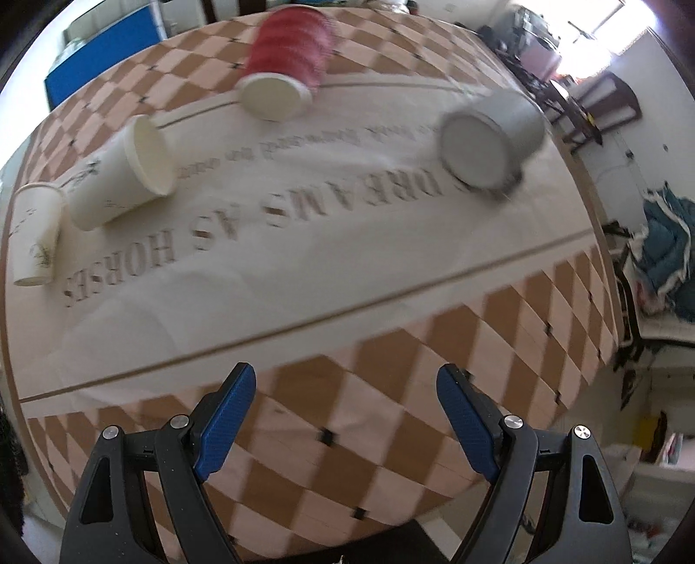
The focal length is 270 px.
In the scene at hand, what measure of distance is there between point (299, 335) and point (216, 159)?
16.6cm

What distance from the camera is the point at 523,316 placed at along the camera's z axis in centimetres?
22.0

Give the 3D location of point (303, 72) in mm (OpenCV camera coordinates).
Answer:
(-33, -178, 157)

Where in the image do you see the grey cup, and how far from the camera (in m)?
(491, 139), 0.160 m

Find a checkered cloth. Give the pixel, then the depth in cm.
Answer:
(391,391), 19.0 cm

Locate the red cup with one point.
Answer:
[285,65]

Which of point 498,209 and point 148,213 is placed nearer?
point 148,213

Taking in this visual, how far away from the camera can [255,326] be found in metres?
0.180

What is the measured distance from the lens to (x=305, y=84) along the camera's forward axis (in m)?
0.163

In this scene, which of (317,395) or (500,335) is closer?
(317,395)

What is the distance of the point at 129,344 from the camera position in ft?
0.524

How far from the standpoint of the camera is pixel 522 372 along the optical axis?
0.696ft

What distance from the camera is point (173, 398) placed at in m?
0.162

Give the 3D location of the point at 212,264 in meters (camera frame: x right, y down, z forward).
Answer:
(-0.098, -0.023, 0.180)

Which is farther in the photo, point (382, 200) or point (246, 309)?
point (382, 200)

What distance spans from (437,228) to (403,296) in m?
0.069

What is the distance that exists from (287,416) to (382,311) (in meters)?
0.104

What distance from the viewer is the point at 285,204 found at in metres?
0.195

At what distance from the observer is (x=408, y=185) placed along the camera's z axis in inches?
8.47

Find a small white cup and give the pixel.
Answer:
(35, 234)

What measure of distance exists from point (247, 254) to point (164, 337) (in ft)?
0.299
